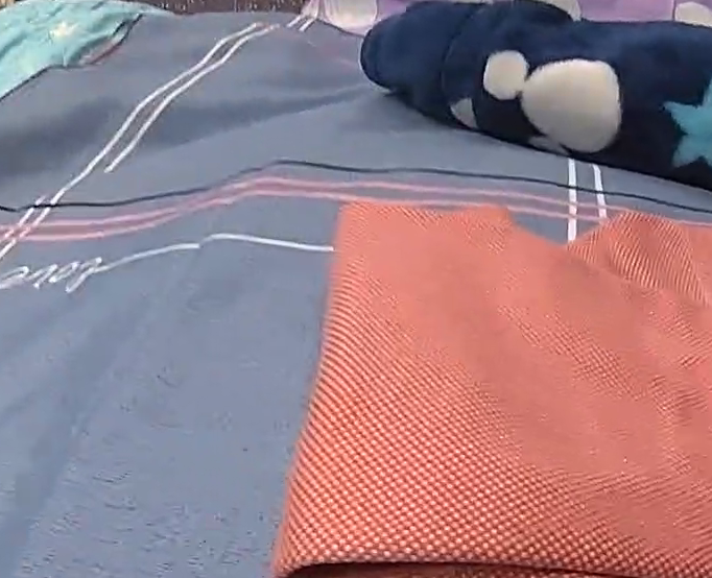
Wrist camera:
Camera-to-pixel (416,48) range? Give it in m. Tell me briefly.
Its depth is about 0.396 m.

camera to pixel (485,481) distance pls
Give it in m. Tell me briefly.
Roughly 0.128 m.

Less than 0.19 m between the lens and pixel (452,63)? Return a boolean.
False

